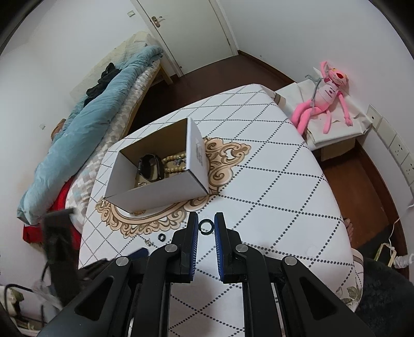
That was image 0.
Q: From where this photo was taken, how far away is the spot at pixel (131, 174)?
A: 324 millimetres
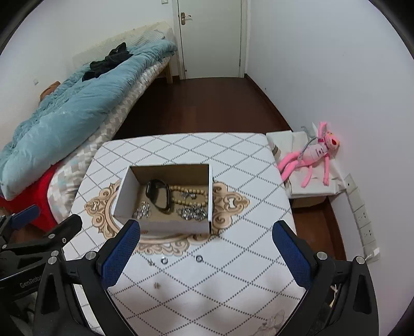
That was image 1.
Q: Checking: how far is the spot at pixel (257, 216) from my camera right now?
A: 307 millimetres
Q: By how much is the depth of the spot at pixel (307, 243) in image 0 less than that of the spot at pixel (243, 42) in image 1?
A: 1341 millimetres
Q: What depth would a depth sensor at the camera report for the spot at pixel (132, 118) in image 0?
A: 837 millimetres
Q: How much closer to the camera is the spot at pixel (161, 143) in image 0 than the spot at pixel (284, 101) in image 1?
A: 772 millimetres
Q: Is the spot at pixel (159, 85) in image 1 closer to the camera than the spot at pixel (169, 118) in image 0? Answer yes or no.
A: no
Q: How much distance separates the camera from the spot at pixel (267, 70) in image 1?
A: 1249 millimetres
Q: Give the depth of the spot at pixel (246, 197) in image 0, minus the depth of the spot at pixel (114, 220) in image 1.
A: -87 millimetres
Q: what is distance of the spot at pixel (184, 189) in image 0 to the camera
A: 228 millimetres
